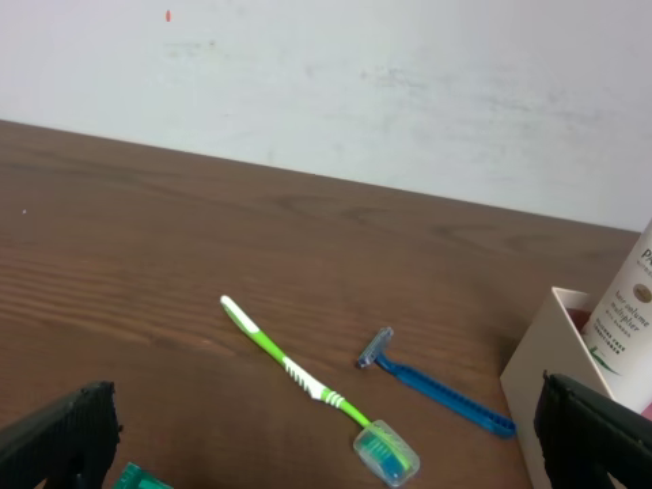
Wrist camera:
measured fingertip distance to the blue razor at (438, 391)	25.0 cm
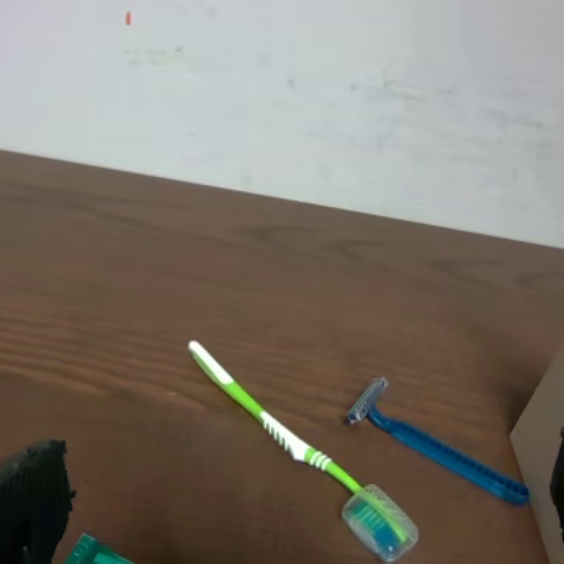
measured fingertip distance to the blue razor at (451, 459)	25.0 cm
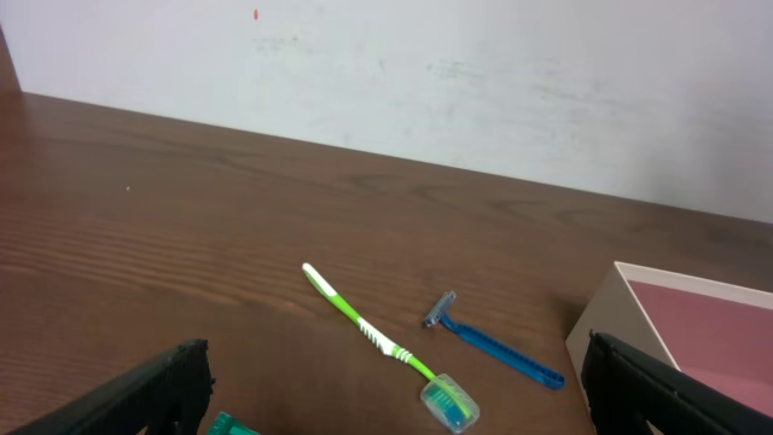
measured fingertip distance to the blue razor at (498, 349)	25.0 cm
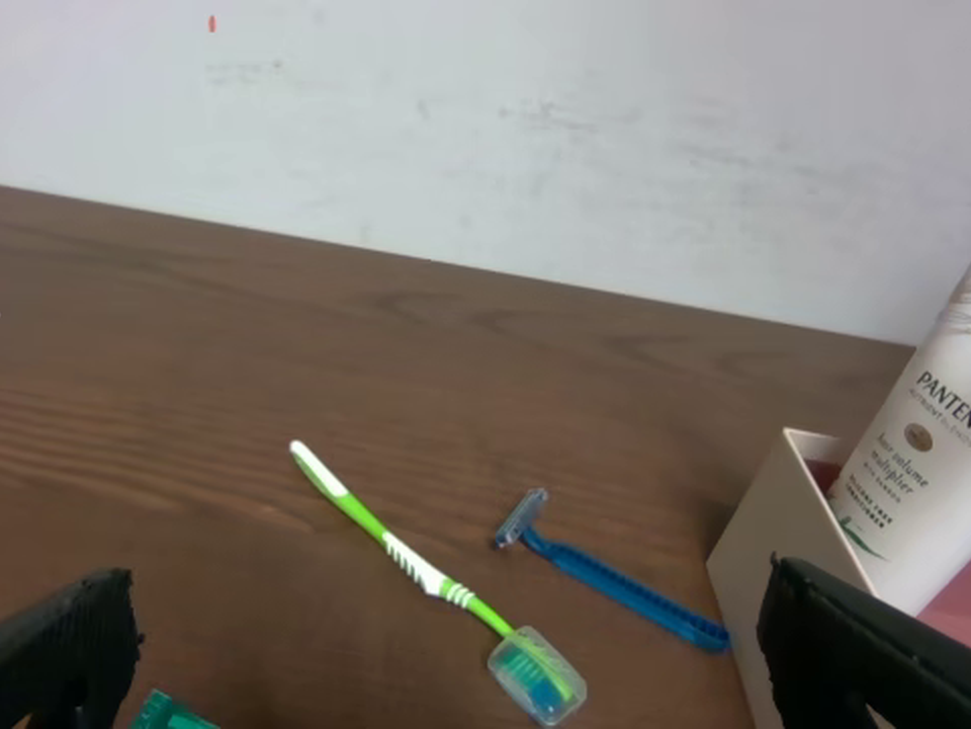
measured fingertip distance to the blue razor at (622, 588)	25.0 cm
